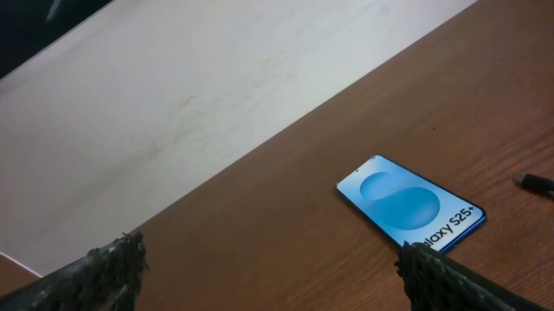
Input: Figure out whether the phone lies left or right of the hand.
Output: right
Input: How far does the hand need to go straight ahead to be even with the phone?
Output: approximately 14.9cm
